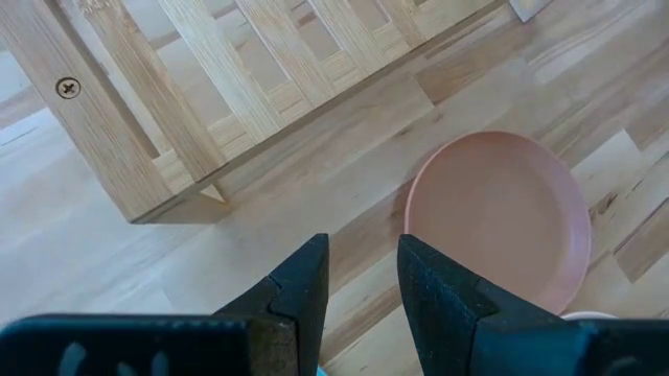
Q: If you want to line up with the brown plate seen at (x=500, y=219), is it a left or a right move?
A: Right
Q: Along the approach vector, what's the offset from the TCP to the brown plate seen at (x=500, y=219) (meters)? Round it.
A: 0.21 meters
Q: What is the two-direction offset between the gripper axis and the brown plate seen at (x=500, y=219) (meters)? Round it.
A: Right 0.15 meters, down 0.09 meters
